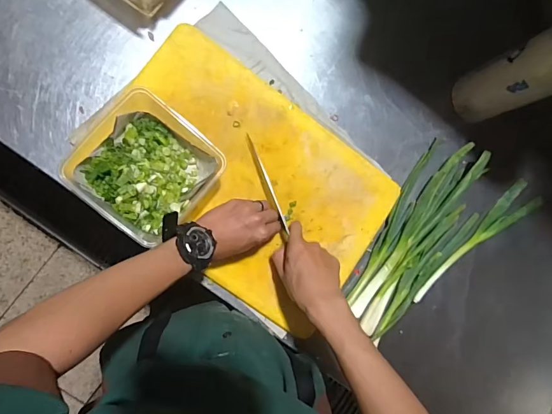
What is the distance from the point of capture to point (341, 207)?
2.004ft

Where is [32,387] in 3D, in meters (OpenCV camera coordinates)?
(-0.167, 0.124, 0.253)

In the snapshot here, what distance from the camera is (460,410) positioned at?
663 mm

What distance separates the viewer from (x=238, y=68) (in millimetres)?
585

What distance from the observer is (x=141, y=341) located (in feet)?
1.54

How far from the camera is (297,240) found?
0.53m

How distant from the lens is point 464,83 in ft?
2.08

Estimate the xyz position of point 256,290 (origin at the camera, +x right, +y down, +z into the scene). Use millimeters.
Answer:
(-30, 127, 574)

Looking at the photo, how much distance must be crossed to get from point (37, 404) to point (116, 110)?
366mm

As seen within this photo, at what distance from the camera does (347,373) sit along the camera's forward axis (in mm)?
433

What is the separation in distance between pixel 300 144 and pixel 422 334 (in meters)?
0.38

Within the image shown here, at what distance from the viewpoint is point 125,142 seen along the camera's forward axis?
1.699ft

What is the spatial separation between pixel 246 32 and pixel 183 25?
0.10 meters

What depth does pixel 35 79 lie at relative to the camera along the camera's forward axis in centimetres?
53.1

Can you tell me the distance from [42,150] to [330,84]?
45.3 centimetres

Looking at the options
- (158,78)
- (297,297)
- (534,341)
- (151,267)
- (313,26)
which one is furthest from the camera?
(534,341)

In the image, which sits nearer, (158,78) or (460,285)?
(158,78)

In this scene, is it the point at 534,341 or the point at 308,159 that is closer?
the point at 308,159

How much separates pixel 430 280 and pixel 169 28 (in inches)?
23.02

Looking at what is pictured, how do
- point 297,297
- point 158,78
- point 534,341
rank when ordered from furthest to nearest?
point 534,341, point 158,78, point 297,297

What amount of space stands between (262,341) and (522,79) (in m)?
0.52

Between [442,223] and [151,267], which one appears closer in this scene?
[151,267]

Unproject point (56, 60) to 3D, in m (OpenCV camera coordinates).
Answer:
(-0.320, -0.213, 0.539)
